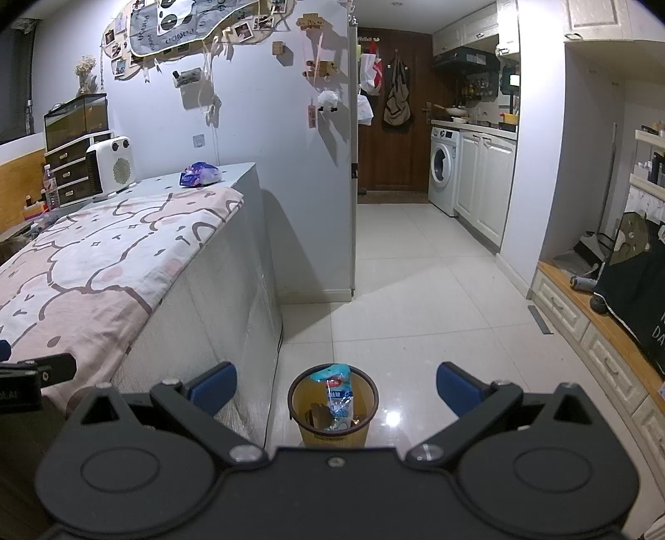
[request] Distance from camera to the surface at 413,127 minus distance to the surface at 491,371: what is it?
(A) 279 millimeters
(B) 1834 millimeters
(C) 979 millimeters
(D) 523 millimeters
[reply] B
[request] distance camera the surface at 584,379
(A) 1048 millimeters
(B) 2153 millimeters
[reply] A
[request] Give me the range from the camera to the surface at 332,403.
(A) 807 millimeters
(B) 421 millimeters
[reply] A
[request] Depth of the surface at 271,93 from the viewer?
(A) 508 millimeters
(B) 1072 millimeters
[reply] B
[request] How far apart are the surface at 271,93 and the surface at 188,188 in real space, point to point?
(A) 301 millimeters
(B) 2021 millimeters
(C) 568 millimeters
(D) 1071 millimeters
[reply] C
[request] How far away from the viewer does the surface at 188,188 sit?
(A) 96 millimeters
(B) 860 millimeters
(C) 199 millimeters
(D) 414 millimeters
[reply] B
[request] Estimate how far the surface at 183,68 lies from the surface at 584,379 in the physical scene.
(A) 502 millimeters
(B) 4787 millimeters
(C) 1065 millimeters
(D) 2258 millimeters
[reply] D
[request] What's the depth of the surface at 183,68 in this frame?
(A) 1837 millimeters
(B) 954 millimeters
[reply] B
